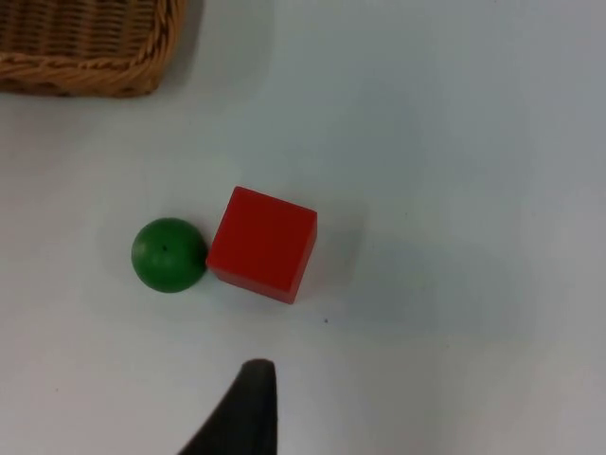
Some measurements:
distance camera the surface at 357,50
Give it in mm. A rough figure will do. Reply in plain English.
The distance between the lens and the surface at 357,50 is 406 mm.

Work out how far the surface at 113,349 is from the camera's viewpoint. Give it in mm. A rough figure will do. Reply in plain English.
Judging by eye, the surface at 113,349 is 352 mm from the camera.

Depth of the surface at 579,66 from the viewer, in mm? A rough figure will do. Reply in plain English.
From the lens, the surface at 579,66 is about 401 mm away.

